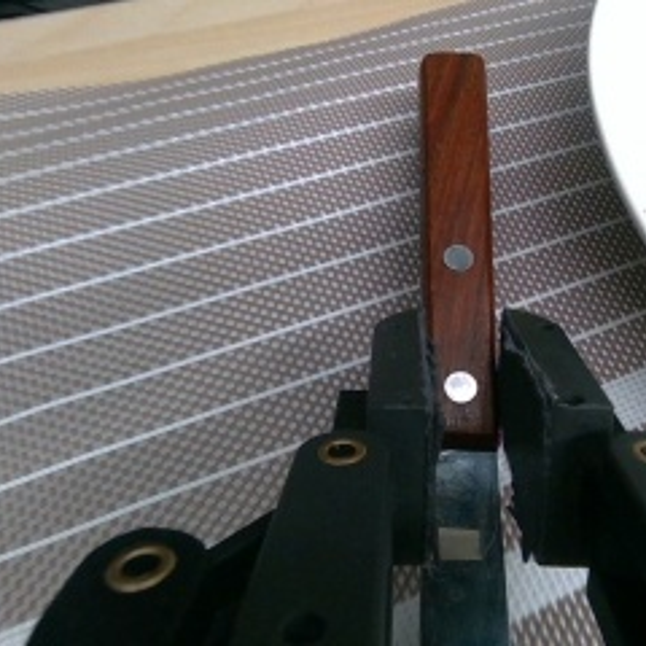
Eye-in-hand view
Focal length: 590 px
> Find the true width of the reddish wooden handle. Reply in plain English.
About 1.2 centimeters.
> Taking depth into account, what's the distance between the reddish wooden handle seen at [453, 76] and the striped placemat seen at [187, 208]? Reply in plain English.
approx 6.9 centimeters
